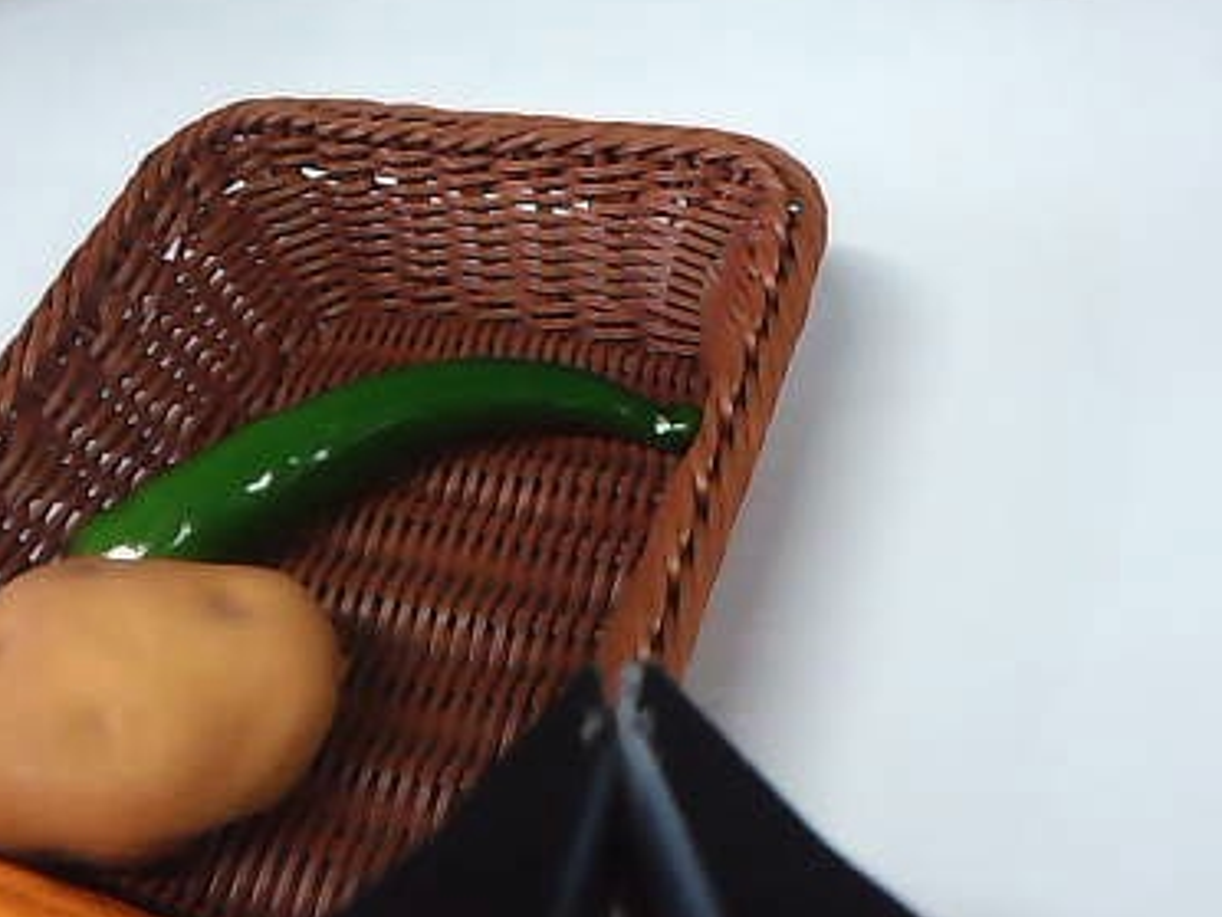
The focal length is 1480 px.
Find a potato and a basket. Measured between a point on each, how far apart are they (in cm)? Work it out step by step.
Potato: at (123, 705), depth: about 29.8 cm
Basket: at (300, 244), depth: about 44.0 cm
Offset in the image plane: about 10.9 cm
Depth offset = 44.0 - 29.8 = 14.2 cm
Total distance = sqrt(offset in the image plane^2 + depth offset^2) = sqrt(10.9^2 + 14.2^2) = 17.9 cm
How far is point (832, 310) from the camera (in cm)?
43.5
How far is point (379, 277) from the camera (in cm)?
44.1
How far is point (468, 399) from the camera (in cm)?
38.1
